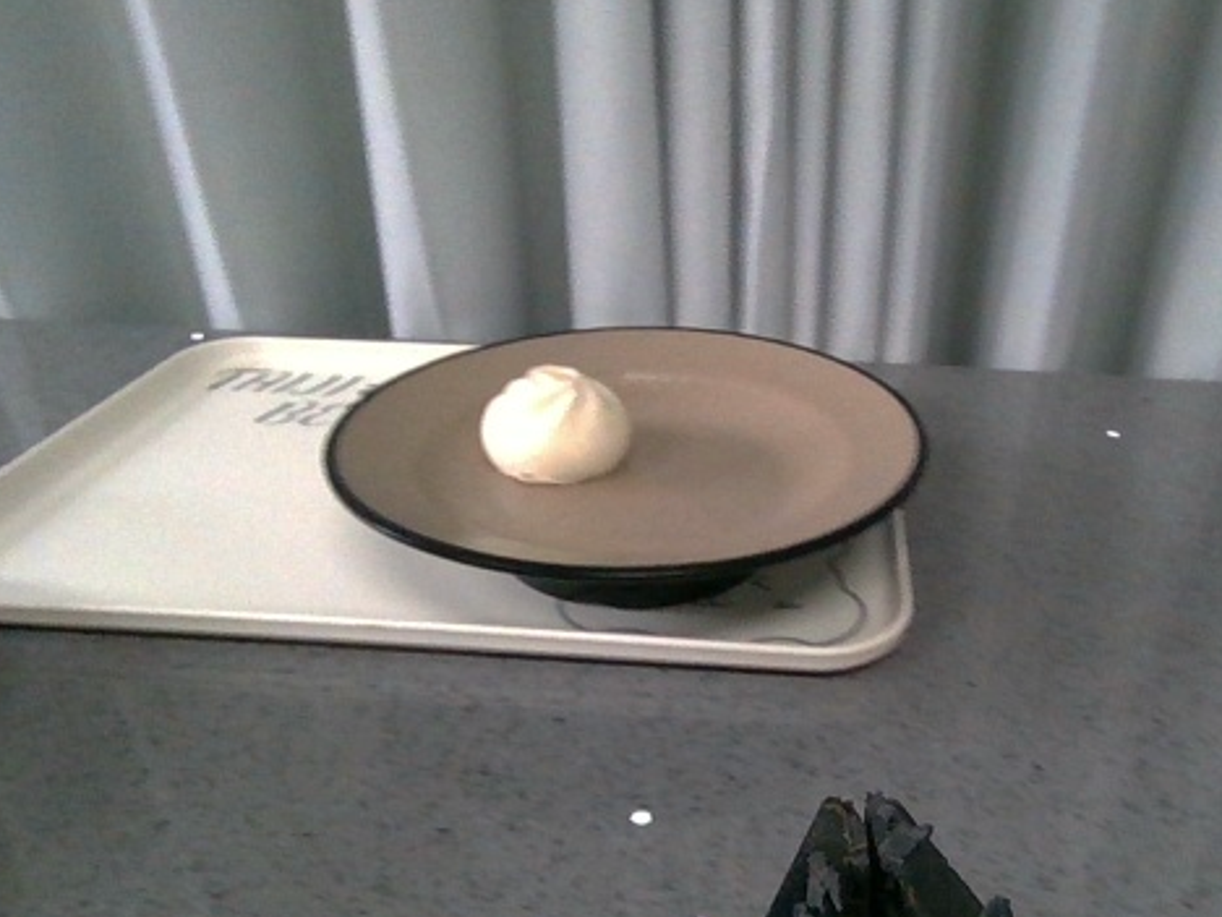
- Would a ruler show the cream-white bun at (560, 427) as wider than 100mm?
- No.
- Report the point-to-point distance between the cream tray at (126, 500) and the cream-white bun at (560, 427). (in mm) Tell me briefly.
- About 209mm apart.
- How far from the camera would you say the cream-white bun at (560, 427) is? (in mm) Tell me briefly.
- The depth is 402mm.
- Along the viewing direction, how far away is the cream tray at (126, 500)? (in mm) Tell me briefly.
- 454mm, roughly.
